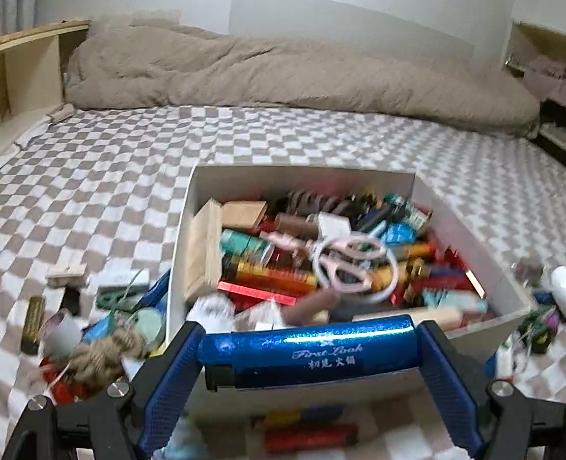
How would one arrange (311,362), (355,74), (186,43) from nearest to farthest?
1. (311,362)
2. (186,43)
3. (355,74)

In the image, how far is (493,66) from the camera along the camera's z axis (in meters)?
1.198

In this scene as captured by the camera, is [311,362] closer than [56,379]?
Yes

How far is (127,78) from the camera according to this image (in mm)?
812

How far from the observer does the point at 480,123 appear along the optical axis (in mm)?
1013

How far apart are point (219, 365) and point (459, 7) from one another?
1.710 metres

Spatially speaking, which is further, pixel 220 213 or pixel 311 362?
pixel 220 213

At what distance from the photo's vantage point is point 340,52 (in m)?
1.018

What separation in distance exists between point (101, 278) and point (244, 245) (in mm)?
186

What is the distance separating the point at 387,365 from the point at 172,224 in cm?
42.0

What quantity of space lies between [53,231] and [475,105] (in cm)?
134.3

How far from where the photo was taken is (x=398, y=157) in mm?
741

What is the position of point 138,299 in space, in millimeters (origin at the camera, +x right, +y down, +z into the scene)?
(-168, 78, 329)

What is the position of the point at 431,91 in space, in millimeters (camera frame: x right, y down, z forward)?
(530, -509, 965)

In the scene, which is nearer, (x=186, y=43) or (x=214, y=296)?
(x=214, y=296)

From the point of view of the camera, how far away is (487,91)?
1.021 m

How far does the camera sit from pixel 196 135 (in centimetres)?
71.5

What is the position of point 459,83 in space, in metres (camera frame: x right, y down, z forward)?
(0.685, -0.592, 1.000)

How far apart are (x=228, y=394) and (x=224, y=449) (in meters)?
0.073

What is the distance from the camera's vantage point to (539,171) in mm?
844

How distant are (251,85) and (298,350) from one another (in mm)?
977

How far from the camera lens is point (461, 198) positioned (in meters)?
0.612

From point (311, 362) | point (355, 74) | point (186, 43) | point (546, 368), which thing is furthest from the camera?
point (355, 74)
